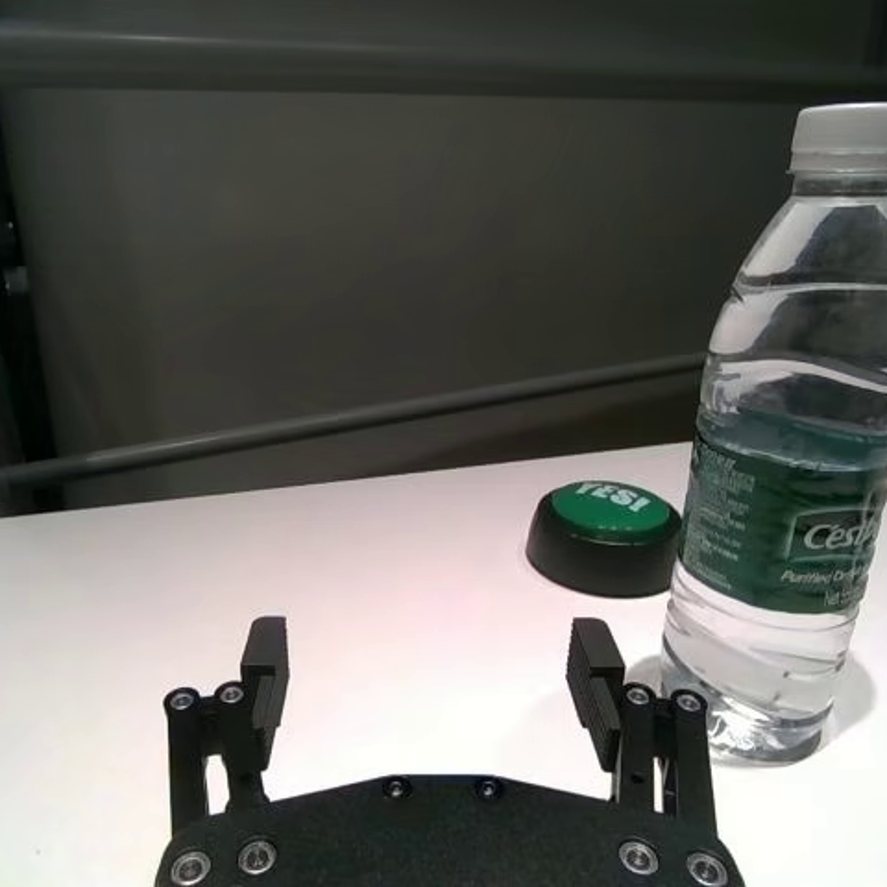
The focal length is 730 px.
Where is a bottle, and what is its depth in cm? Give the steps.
Position in the image: (793, 446)
Edge pixels: (750, 764), (852, 107)
Size in the image = √((852 − 750)² + (764 − 107)²) = 665 px
Actual size ≈ 22.6 cm
Distance = focal length × actual size / size in the image = 730 × 22.6 / 665 = 24.8 cm
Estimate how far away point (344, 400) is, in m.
1.04
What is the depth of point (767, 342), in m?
0.23
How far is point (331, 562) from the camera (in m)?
0.42
